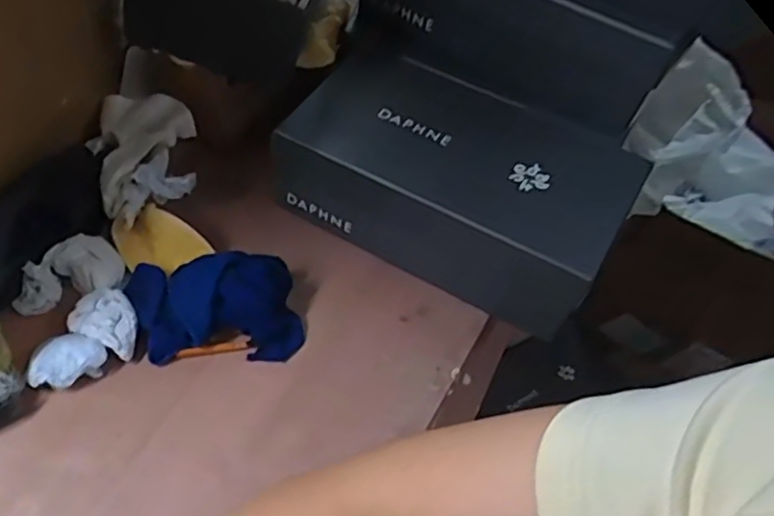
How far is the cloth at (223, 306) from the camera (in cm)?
59.6
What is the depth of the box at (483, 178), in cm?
65.8
